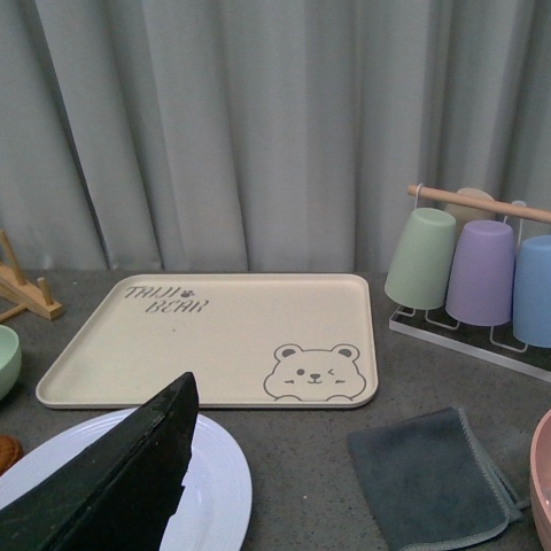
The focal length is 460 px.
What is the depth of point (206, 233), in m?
0.729
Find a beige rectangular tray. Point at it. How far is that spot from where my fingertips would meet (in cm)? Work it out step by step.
Where the fingertips would meet: pixel (375, 384), depth ≈ 10.0 cm
Beige rectangular tray: pixel (263, 339), depth ≈ 61.0 cm
Forward = object depth - fingertip depth = 61.0 - 10.0 = 51.0 cm
Right of the fingertips ≈ -10.9 cm
Down from the fingertips ≈ 5.5 cm
Total distance = √(forward² + right² + down²) = √(51.0² + (-10.9)² + 5.5²) = 52.4 cm
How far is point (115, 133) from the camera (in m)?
0.642
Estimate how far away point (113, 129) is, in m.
0.638
